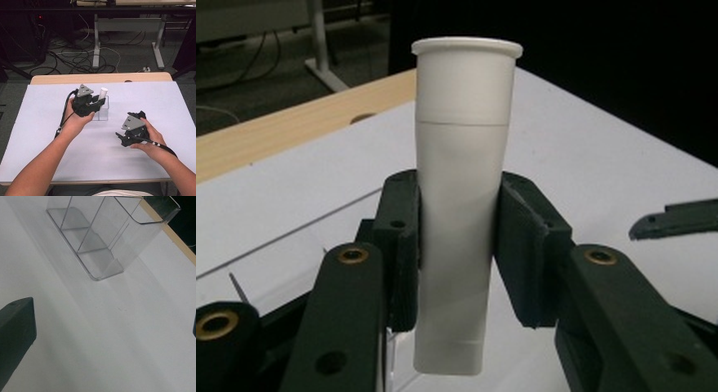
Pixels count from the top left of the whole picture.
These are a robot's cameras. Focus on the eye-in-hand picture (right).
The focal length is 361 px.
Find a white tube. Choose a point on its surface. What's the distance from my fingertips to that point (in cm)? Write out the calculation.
Where the fingertips would meet: at (461, 223), depth ≈ 11.4 cm
White tube: at (461, 206), depth ≈ 9.4 cm
Ahead = object depth − fingertip depth = 9.4 − 11.4 = -2.0 cm
Right of the fingertips ≈ -0.2 cm
Down from the fingertips ≈ -0.6 cm
Total distance = √(ahead² + right² + down²) = √((-2.0)² + (-0.2)² + (-0.6)²) = 2.1 cm
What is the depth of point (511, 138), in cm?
40.1
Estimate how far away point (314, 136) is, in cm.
39.9
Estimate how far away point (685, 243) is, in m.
0.320
